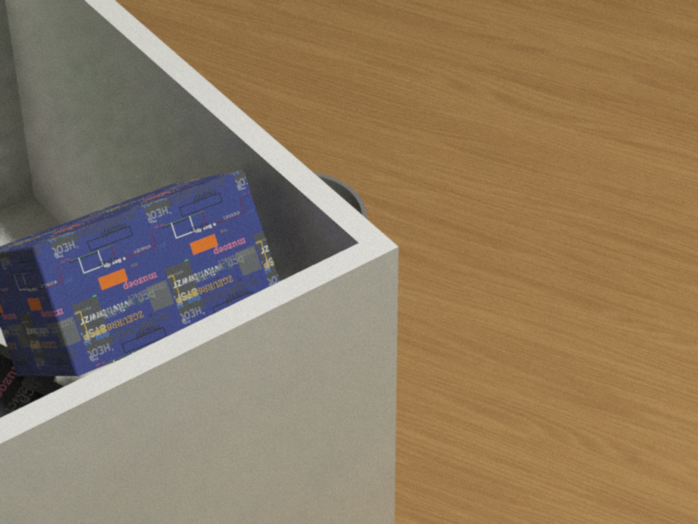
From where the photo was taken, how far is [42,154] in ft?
4.193

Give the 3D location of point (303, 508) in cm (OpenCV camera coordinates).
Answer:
(-2.4, 13.0, 102.7)

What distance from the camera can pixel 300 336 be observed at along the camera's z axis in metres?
0.945

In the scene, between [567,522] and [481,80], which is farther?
[481,80]

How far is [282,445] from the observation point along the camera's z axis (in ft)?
3.230

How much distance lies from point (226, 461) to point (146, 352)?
92mm

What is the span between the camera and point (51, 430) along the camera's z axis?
873mm

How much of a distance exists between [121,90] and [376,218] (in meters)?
0.249

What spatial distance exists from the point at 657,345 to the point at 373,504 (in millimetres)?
249

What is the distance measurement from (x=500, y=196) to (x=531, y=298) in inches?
4.10

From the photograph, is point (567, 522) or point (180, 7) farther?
point (180, 7)

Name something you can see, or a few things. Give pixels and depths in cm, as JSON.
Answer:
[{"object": "box", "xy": [130, 275], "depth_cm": 94.0}]

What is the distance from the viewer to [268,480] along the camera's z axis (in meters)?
0.994

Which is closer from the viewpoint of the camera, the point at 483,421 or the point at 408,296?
the point at 483,421

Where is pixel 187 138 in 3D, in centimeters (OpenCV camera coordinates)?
(-8.9, -6.8, 107.5)

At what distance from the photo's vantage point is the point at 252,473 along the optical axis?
0.982 meters

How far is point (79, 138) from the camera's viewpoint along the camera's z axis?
3.973 feet

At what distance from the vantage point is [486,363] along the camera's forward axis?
1207 mm
